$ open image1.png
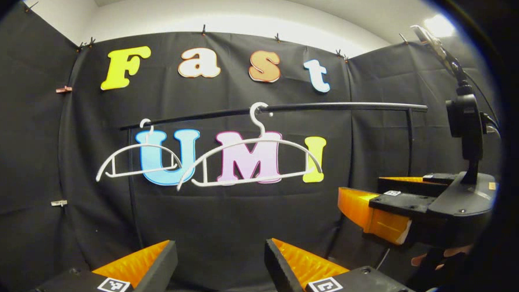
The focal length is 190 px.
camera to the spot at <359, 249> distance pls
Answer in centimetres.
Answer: 84.7 cm
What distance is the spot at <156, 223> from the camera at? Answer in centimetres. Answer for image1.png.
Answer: 76.8 cm
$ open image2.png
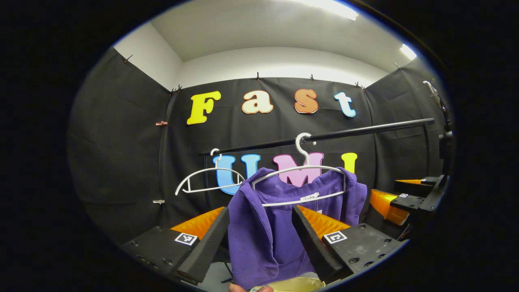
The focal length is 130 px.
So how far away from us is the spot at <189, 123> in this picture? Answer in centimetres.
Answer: 88.5 cm
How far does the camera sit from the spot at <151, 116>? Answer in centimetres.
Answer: 74.9 cm
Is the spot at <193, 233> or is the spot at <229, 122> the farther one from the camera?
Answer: The spot at <229, 122>
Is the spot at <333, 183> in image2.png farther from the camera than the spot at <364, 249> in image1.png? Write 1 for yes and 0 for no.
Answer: 0
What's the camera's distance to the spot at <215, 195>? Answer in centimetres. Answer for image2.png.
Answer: 80.5 cm
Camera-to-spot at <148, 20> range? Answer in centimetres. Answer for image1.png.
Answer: 94.9 cm
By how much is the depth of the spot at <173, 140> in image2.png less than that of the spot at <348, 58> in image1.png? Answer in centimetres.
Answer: 43.3 cm
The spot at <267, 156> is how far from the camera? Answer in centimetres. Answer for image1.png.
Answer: 97.8 cm
